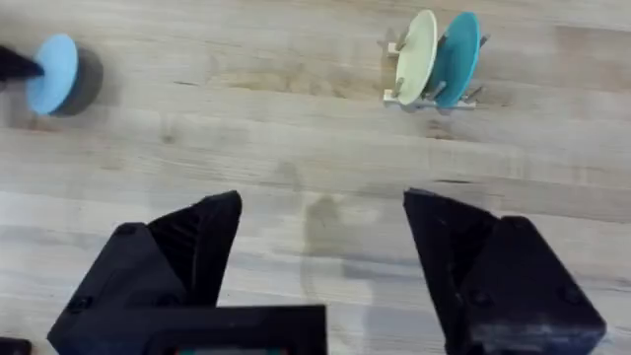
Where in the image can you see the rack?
(424, 97)

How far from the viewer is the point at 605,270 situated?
19.16 inches

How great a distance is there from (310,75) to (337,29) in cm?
8.0

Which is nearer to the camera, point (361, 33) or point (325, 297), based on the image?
point (325, 297)

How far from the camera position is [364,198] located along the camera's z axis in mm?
501

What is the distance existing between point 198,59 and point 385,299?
42.9cm

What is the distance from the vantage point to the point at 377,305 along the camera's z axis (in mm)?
488

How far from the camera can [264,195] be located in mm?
504

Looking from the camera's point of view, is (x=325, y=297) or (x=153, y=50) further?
(x=153, y=50)

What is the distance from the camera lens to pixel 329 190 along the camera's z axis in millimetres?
503

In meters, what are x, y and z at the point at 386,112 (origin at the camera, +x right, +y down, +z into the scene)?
(0.095, -0.085, 0.512)

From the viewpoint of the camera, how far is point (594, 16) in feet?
1.707

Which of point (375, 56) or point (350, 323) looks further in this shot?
point (375, 56)

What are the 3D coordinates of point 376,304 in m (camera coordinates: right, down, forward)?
(0.076, 0.178, 0.488)

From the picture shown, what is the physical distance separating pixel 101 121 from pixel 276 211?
285 mm

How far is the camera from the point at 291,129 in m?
0.512

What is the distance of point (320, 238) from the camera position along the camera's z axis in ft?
1.631

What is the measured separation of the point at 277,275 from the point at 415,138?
270 mm

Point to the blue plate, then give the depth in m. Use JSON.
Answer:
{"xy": [51, 73], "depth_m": 0.505}
